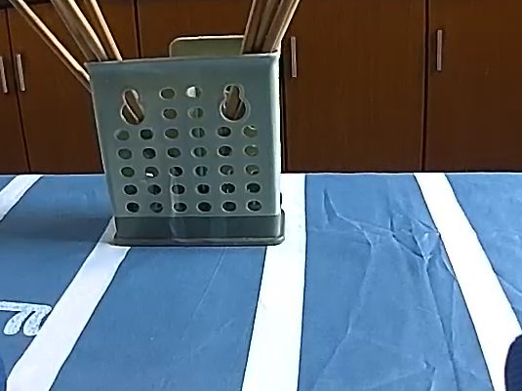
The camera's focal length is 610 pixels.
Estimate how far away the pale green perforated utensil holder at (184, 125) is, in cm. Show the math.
True size ≈ 12.8 cm
Edges: (100, 144), (279, 139)
Apparent size = √((279 - 100)² + (144 - 139)²) = 179 px
Depth = focal length · true size / apparent size = 610 · 12.8 / 179 = 43.6 cm
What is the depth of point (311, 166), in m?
1.651
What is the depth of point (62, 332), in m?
0.346
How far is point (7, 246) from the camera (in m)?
0.451
